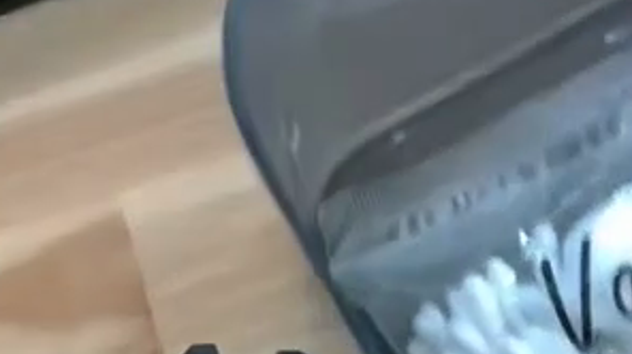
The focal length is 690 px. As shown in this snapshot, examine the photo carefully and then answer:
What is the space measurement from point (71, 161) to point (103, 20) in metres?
0.040

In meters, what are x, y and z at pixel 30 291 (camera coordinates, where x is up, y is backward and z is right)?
(-0.028, -0.158, -0.069)

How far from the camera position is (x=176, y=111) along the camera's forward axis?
174 millimetres

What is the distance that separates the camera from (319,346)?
158mm

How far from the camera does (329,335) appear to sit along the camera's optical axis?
15.9 cm

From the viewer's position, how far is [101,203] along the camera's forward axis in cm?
16.6

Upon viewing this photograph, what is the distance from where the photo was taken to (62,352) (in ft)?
0.504

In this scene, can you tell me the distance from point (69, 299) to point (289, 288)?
5.3 centimetres

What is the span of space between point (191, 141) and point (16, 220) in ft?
0.160

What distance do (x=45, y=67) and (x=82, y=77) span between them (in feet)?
0.036

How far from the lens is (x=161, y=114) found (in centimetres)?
17.4

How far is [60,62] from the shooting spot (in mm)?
179

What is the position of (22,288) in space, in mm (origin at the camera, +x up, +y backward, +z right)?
(-27, -159, -72)

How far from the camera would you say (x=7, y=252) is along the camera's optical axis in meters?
0.162

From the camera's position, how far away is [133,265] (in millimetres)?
161

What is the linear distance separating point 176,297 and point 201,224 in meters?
0.019

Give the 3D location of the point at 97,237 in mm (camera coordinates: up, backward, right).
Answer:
(-15, -163, -53)
